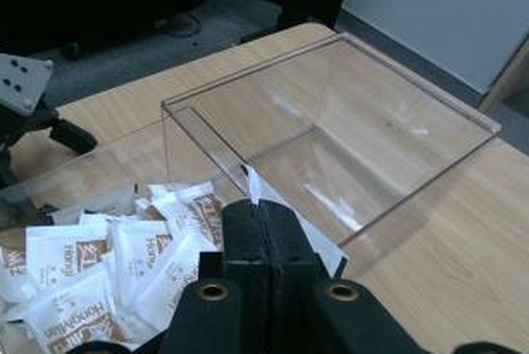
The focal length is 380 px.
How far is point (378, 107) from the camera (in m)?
0.343
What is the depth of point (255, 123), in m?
0.353
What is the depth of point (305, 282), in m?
0.078
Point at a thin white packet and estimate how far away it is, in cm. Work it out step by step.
Location: (157, 296)
Endpoints: (145, 318), (201, 233)
Size in the image = sqrt((201 - 145)^2 + (318 - 233)^2) = 102 px
True size: about 6.6 cm
Distance from the camera = focal length * true size / size in the image = 380 * 6.6 / 102 = 24.6 cm
